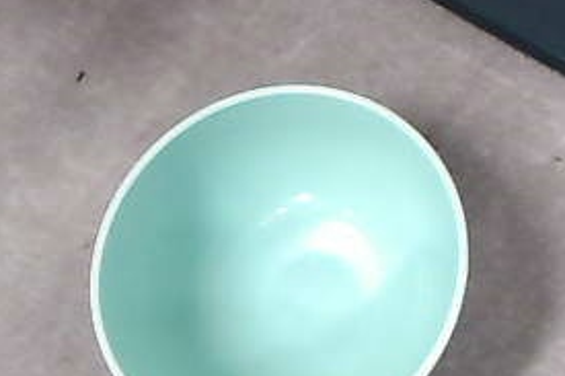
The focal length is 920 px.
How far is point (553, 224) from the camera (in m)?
0.319
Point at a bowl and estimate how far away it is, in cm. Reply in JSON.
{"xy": [280, 268], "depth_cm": 34.1}
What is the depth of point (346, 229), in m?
0.335
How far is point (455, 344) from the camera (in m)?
0.317
